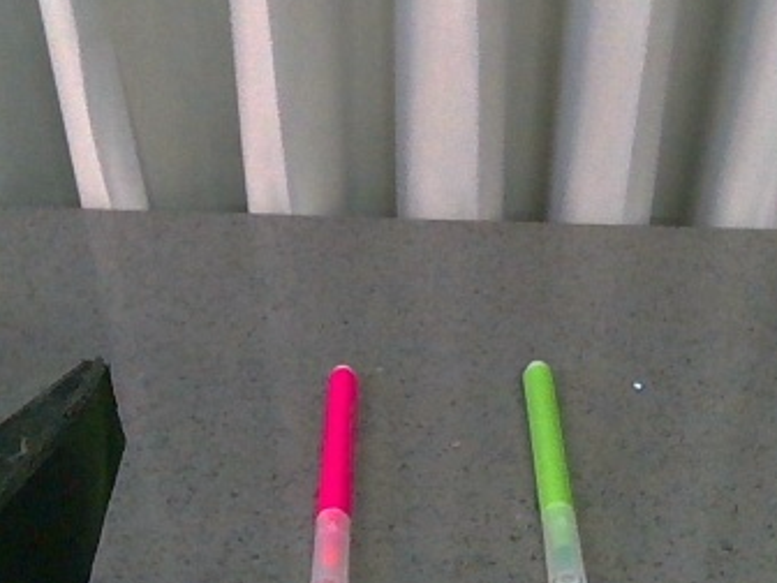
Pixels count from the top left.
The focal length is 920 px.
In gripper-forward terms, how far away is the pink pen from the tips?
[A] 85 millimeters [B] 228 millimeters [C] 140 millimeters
[B]

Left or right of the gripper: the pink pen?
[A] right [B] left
[B]

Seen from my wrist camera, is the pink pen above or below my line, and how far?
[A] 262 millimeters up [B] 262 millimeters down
[B]

